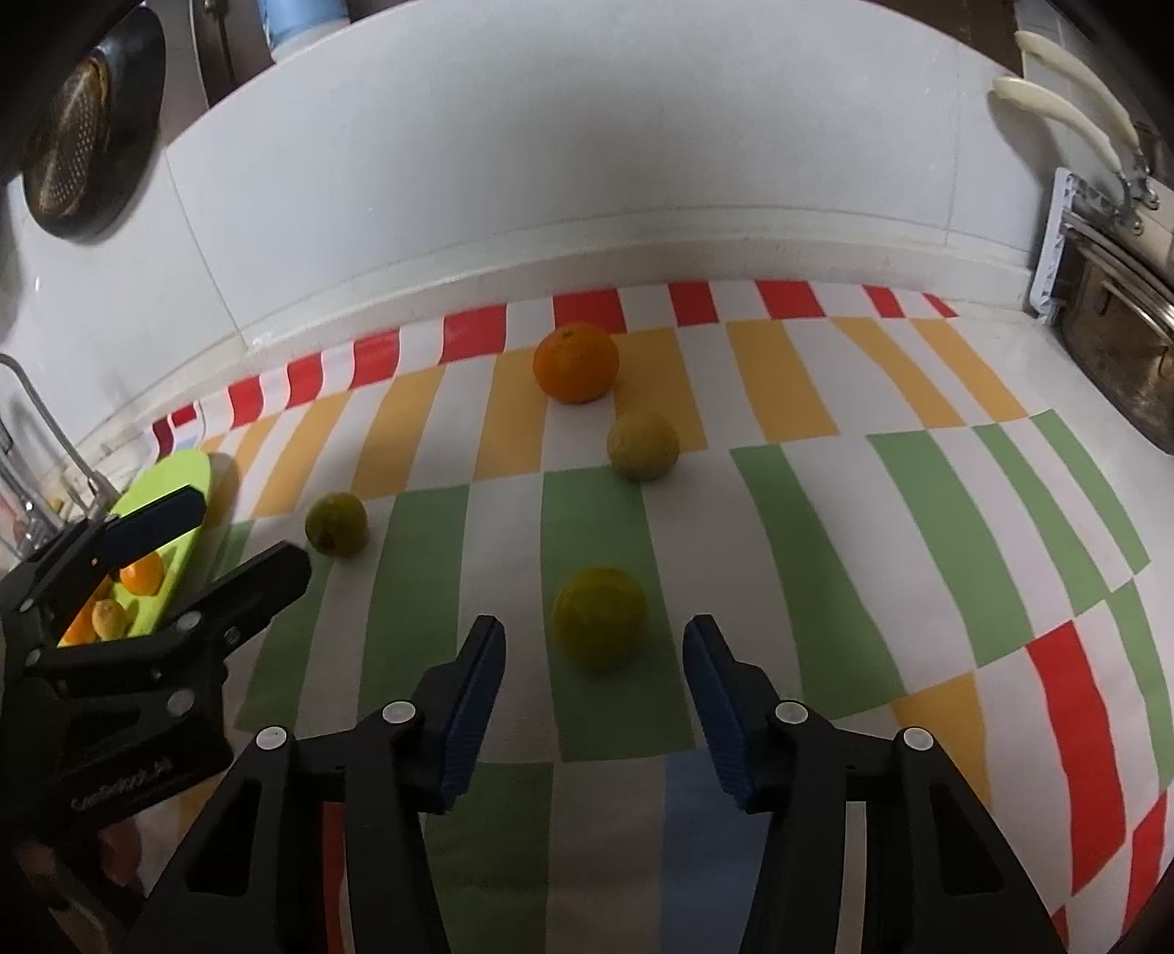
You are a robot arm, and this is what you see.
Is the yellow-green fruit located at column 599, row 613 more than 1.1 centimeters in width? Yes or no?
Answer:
Yes
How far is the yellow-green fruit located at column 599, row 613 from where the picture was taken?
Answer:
Approx. 12.1 centimeters
